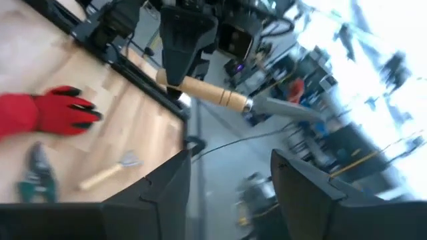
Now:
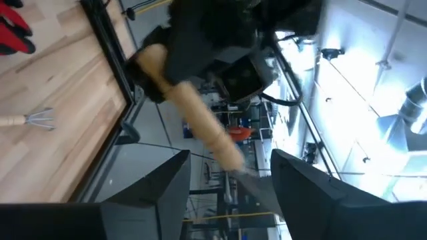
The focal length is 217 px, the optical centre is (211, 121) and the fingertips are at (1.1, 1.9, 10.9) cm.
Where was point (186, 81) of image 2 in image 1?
[185, 75]
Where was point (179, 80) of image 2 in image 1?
[182, 78]
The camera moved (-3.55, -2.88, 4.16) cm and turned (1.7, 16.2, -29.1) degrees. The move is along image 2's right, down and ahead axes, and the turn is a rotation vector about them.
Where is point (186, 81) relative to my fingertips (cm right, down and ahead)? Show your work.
In image 1: (185, 75)
Lens distortion: small
Without the rotation = (185, 75) rotated by (-1.7, -16.2, 29.1) degrees = (149, 56)
Disparity in x = 149 - 186 = -37 px
Pixels from centre = 149 - 211 = -62 px
Depth = (focal length * move right - pixels from centre * move ahead) / disparity = (217 * (-3.55) - (-62) * 4.16) / (-37) = (-770.35 - (-257.92)) / (-37) = -512.43 / (-37) = 13.8 cm
Right of the camera = (x - centre x) * depth / focal length = (186 - 211) * 13.8 / 217 = -1.6 cm
Down from the camera = (y - centre y) * depth / focal length = (81 - 121) * 13.8 / 217 = -2.5 cm
From the fingertips = (right, down, depth) - fingertips = (-1.6, -2.5, 13.8) - (1.1, 1.9, 10.9) = (-2.7, -4.4, 2.9) cm
Between the fingers? no
